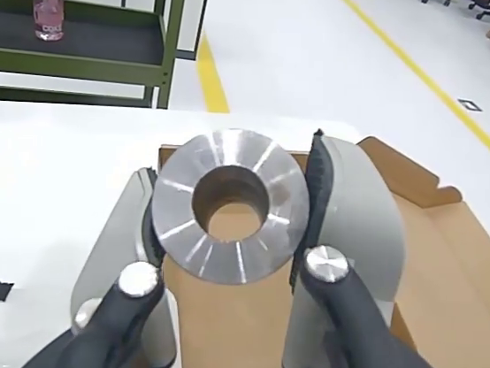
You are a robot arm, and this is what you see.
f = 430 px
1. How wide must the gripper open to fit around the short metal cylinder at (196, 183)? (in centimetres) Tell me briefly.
4.0 centimetres or so.
